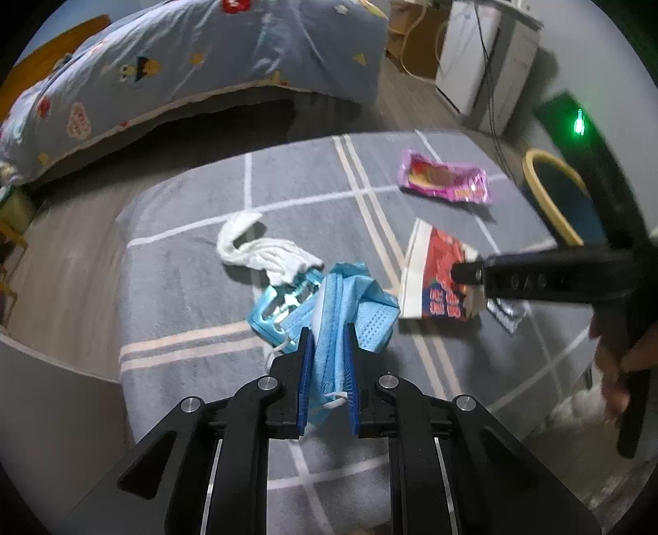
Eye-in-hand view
Which is farther away in this picture, pixel [472, 350] or pixel [291, 131]?
=> pixel [291, 131]
I want to know how far pixel [417, 272] is from the camera. (in centimeters)
=> 20.0
i need the depth for pixel [521, 171]
(in centimeters)
=> 69.8
